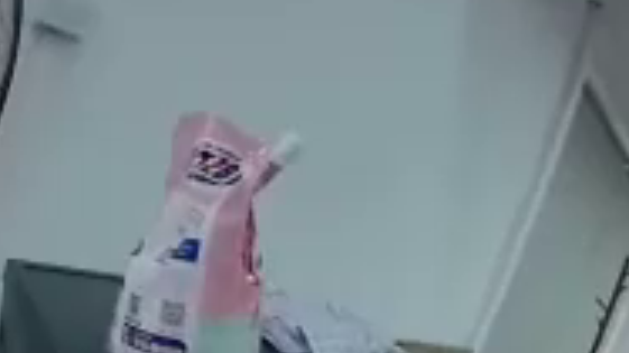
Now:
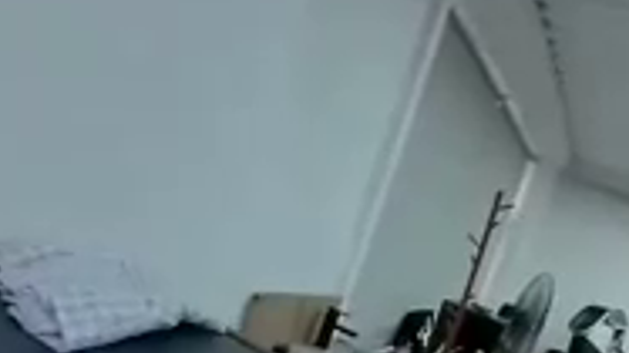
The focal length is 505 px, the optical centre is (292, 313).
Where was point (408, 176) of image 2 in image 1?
[538, 238]
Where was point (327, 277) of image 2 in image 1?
[460, 330]
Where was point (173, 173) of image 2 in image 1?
[341, 229]
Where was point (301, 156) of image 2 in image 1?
[447, 218]
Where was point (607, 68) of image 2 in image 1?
out of view
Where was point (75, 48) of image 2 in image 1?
[275, 120]
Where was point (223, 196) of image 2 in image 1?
[380, 252]
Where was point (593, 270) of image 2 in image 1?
out of view
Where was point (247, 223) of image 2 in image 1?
[397, 277]
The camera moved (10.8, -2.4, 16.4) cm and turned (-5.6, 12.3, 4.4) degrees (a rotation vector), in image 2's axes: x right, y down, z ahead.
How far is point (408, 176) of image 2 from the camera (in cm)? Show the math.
Same point in image 1: (538, 238)
Lens distortion: too large to triangulate
Depth by eye ≈ 263.3 cm
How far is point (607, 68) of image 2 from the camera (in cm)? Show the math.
Same point in image 1: out of view, so can't triangulate
Depth by eye ≈ 281.9 cm
